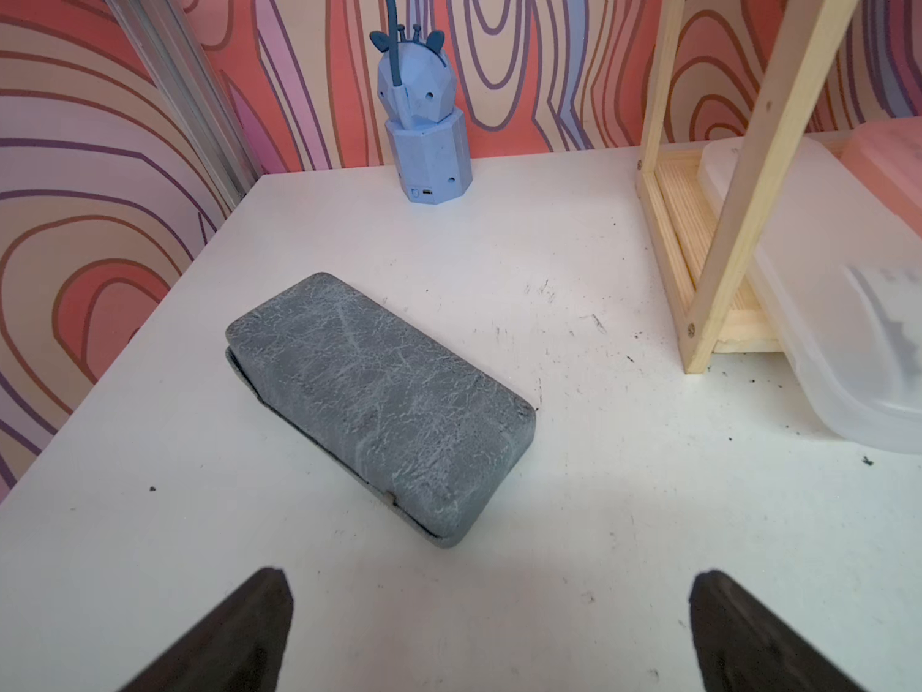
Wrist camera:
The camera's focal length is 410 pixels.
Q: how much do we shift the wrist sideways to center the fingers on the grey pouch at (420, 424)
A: 32 mm left
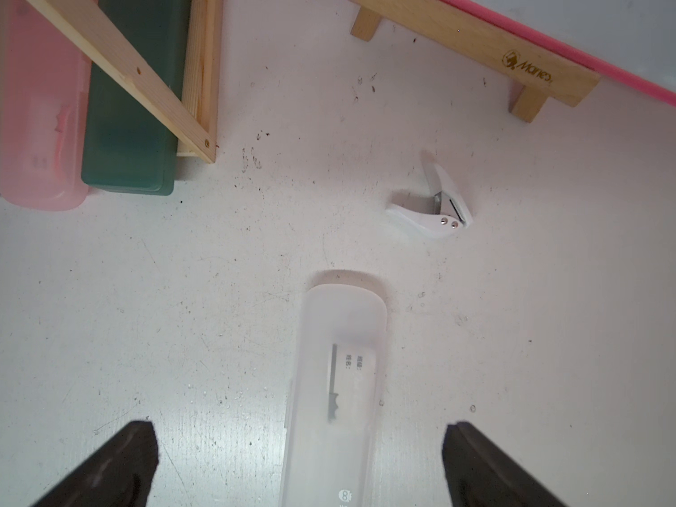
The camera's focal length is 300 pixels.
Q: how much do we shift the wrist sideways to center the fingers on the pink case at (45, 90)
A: 232 mm left
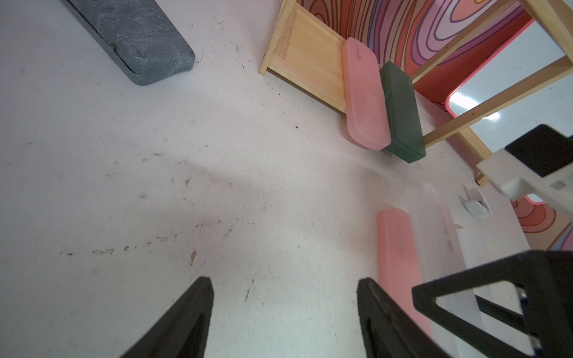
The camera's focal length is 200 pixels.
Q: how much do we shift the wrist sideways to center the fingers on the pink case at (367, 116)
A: 119 mm right
